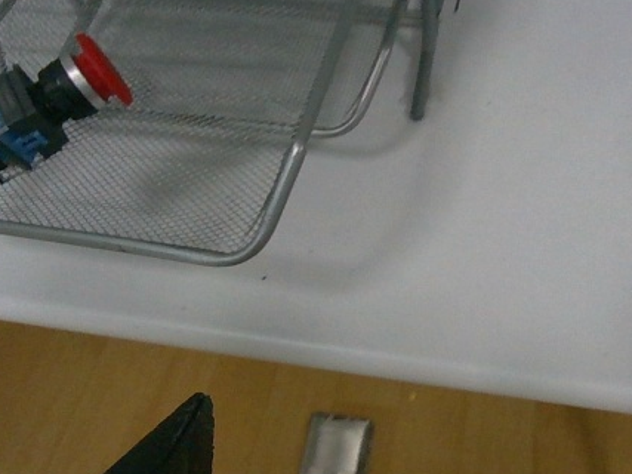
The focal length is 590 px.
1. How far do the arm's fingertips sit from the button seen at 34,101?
26.8 cm
